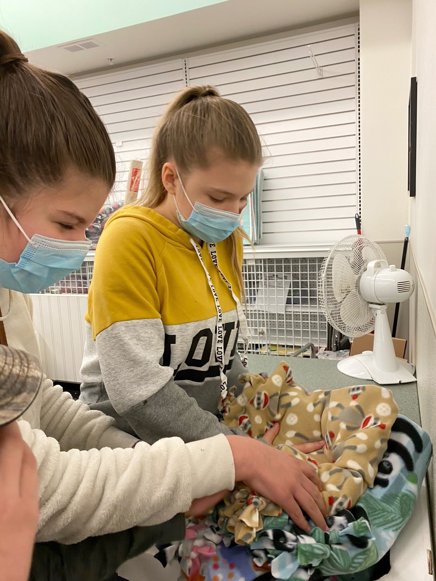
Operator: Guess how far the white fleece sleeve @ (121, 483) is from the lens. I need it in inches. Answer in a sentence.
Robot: The camera is separated from the white fleece sleeve @ (121, 483) by 28.2 inches.
